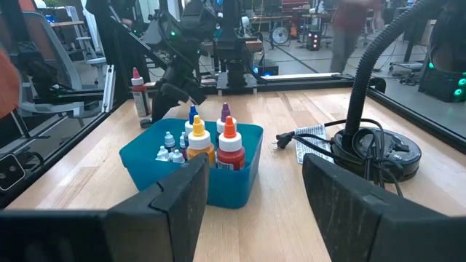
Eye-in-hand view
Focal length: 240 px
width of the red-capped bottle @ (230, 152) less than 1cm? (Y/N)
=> N
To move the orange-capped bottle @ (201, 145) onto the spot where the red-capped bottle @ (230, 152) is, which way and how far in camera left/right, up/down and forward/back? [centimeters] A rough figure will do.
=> right 3; down 1; back 1
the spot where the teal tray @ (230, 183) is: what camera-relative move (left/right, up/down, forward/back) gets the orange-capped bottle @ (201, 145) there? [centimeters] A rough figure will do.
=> right 3; down 4; back 0
